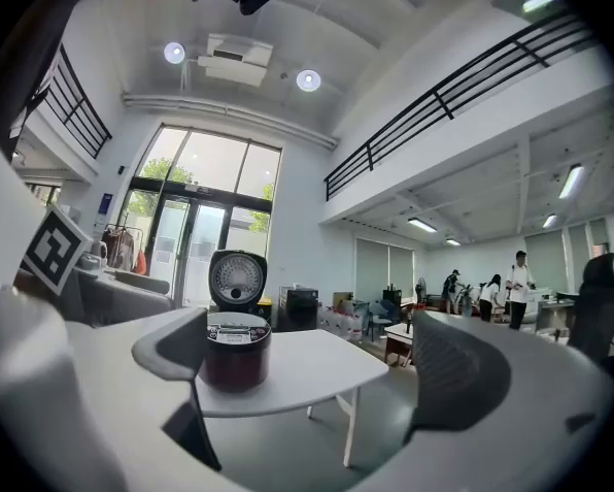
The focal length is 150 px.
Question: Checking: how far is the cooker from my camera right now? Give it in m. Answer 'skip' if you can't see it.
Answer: 0.33

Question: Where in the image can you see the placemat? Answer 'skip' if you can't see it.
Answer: skip

